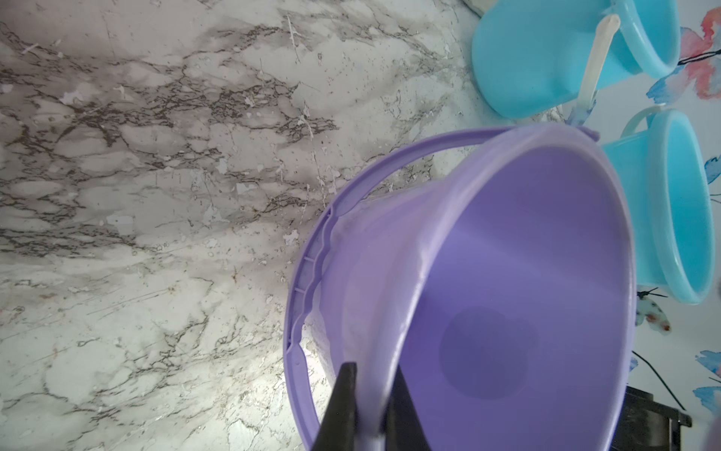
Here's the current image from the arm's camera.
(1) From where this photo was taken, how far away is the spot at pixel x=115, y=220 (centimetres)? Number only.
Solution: 18.4
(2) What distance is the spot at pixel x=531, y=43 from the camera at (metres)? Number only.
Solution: 0.323
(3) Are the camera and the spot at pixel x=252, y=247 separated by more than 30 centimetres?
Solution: Nope
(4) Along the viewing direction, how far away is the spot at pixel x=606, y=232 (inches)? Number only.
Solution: 5.9
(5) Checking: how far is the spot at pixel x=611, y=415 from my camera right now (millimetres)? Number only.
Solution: 149
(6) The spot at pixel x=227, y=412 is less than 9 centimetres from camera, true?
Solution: Nope
